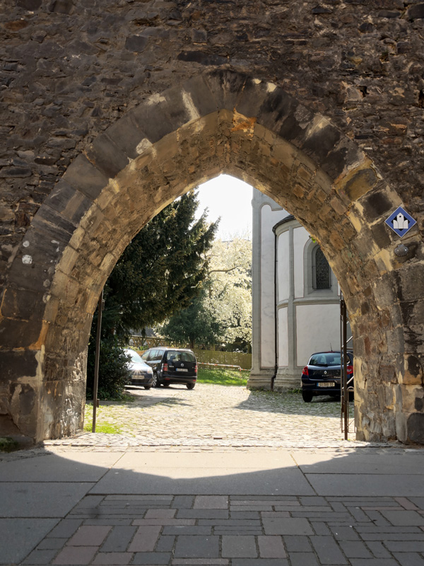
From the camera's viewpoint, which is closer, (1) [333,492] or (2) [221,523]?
(2) [221,523]

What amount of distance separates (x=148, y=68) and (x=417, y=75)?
3.05 m

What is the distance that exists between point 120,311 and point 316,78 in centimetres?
924

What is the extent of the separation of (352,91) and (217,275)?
29451mm

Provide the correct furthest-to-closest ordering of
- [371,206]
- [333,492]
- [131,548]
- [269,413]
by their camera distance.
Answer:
[269,413], [371,206], [333,492], [131,548]

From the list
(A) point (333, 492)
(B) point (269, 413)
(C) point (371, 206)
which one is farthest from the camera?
(B) point (269, 413)

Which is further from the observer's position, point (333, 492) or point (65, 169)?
point (65, 169)

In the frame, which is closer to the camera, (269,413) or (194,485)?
(194,485)

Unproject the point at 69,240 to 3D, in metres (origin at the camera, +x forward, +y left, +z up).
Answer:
(5.64, 1.53, 0.46)

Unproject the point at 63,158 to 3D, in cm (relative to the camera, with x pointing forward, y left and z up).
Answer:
(580, 164, 137)

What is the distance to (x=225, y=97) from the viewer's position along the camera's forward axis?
589 centimetres

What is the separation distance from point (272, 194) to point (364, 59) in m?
2.25

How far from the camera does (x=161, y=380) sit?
1988 cm

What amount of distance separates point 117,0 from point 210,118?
177 cm

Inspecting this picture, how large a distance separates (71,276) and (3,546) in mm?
3755

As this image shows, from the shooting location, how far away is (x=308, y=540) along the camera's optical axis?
8.48 ft

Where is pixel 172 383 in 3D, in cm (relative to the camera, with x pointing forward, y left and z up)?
(1967, 147, -376)

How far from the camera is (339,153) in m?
5.79

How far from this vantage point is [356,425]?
6914 millimetres

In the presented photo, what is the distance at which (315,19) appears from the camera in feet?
19.9

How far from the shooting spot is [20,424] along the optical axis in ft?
17.1

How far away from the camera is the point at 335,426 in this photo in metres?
9.03

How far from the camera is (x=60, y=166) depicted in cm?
578
